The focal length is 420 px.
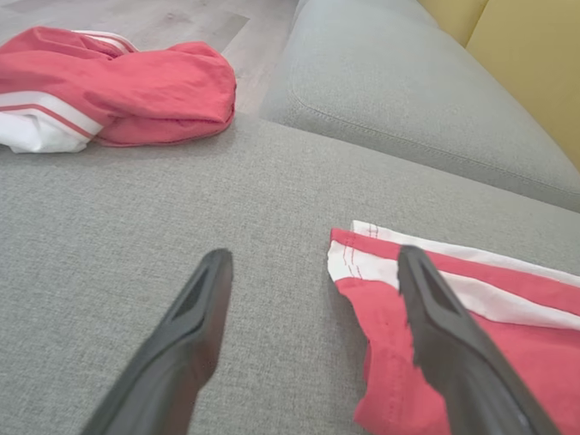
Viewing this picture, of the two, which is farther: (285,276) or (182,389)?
(285,276)

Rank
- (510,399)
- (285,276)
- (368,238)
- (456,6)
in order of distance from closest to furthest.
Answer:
(510,399)
(285,276)
(368,238)
(456,6)

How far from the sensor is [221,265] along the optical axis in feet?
0.321

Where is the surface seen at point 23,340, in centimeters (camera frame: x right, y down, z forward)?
(-11.8, 5.5, 18.9)

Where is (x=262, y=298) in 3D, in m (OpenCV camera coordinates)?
(-0.015, 0.045, 0.236)

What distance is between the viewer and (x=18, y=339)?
189 mm

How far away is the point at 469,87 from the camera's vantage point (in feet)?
2.668

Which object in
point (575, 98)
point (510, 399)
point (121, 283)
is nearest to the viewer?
point (510, 399)

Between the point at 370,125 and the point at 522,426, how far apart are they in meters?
0.580

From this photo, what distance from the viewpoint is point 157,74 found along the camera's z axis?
13.65 inches

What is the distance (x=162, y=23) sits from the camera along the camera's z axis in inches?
70.50

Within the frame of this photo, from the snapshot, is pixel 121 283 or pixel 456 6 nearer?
pixel 121 283

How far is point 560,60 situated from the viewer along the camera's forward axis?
918 mm

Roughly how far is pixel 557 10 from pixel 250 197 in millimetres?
1091

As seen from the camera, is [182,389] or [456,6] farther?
[456,6]

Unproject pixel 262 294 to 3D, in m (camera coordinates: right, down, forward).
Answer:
(-0.015, 0.044, 0.238)

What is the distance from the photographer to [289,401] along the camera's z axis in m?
0.194

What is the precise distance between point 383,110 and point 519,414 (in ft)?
2.008

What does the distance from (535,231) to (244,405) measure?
32.3cm

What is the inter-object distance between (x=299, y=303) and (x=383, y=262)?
0.212 feet

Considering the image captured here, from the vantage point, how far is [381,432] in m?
0.171

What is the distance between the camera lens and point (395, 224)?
0.324 meters

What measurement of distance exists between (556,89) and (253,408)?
39.86 inches
